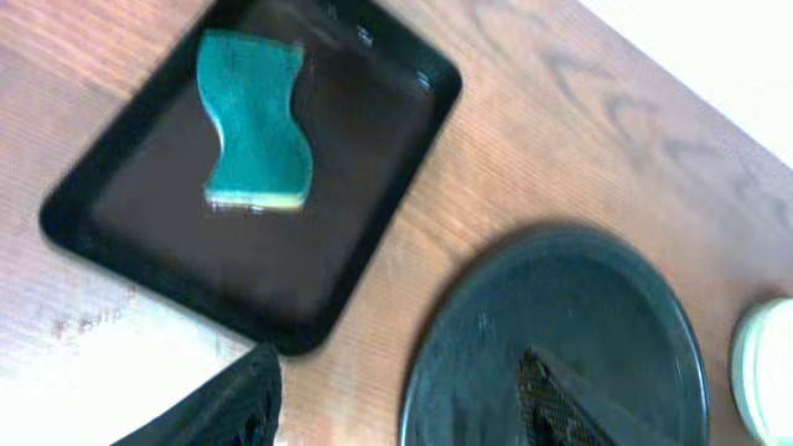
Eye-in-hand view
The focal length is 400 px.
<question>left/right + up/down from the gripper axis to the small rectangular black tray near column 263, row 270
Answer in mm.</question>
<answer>left by 101 millimetres and down by 91 millimetres</answer>
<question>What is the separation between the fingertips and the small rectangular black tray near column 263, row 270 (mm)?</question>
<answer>227 millimetres</answer>
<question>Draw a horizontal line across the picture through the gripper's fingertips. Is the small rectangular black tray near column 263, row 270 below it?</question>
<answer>no</answer>
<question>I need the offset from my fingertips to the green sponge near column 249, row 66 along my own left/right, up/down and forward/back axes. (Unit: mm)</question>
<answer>left by 106 millimetres, up by 48 millimetres and forward by 231 millimetres</answer>
